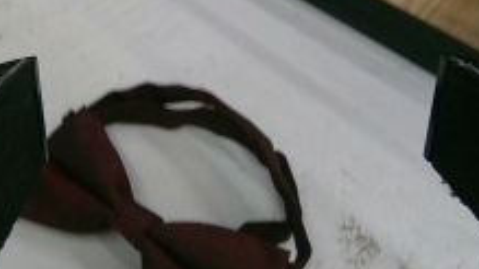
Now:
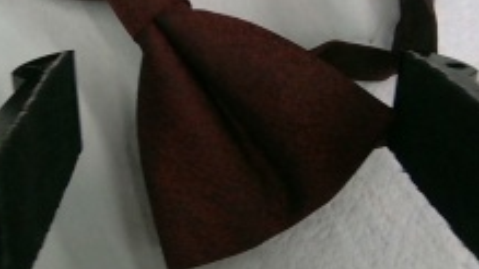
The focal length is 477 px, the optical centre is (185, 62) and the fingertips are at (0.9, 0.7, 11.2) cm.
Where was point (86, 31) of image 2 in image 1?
[100, 253]
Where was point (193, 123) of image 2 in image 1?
out of view
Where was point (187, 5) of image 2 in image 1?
[161, 221]
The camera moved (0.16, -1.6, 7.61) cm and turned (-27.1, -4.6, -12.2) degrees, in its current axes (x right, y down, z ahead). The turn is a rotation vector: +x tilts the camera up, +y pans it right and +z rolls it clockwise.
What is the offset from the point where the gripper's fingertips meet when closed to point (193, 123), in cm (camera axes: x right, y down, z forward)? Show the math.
In image 1: out of view, so can't triangulate
Estimated depth ≈ 9.1 cm
Right of the camera = (x − centre x) × depth / focal length = (193 − 185) × 9.1 / 477 = 0.2 cm
Down from the camera = (y − centre y) × depth / focal length = (123 − 62) × 9.1 / 477 = 1.2 cm
From the fingertips = (right, down, depth) − fingertips = (0.2, 1.2, 9.1) − (0.9, 0.7, 11.2) = (-0.7, 0.5, -2.1) cm
Between the fingers? yes
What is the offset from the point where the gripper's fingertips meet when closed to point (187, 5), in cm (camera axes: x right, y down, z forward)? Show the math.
In image 1: (161, 221)
Lens distortion: small, but the parallax is too slight for a reliable depth
Estimated depth ≈ 10.0 cm
Right of the camera = (x − centre x) × depth / focal length = (187 − 185) × 10.0 / 477 = 0.0 cm
Down from the camera = (y − centre y) × depth / focal length = (5 − 62) × 10.0 / 477 = -1.2 cm
From the fingertips = (right, down, depth) − fingertips = (0.0, -1.2, 10.0) − (0.9, 0.7, 11.2) = (-0.9, -1.9, -1.2) cm
Between the fingers? no
